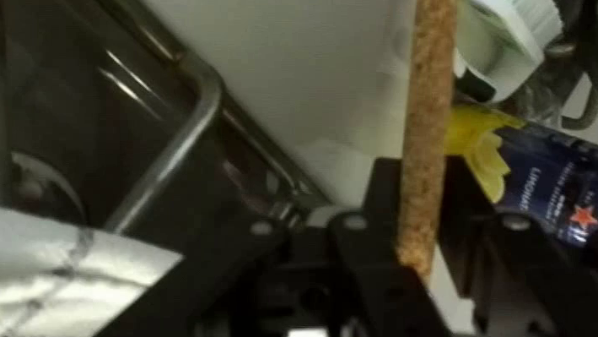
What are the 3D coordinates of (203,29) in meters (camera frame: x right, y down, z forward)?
(-0.035, -0.051, 0.226)

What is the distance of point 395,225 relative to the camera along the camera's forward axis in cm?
13.1

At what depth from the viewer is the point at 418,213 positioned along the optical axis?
0.142 m

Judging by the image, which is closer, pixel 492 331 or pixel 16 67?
pixel 492 331

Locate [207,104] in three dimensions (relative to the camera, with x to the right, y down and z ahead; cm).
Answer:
(-3.2, -2.3, 21.5)

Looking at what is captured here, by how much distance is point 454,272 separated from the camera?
14.4 cm

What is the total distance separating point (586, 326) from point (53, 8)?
16.5 centimetres

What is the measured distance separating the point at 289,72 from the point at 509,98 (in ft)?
0.634

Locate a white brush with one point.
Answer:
(506,11)

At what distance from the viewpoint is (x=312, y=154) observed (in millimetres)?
299

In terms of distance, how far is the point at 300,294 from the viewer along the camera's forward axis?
0.388ft

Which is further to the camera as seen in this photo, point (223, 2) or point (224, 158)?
point (224, 158)

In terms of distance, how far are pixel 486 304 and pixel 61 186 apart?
0.480 feet

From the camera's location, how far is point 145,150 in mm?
230

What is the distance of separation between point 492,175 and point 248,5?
17.6cm

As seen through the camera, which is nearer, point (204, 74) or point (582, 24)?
point (204, 74)

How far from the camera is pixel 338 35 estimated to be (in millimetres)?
279

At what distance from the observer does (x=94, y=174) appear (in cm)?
21.8
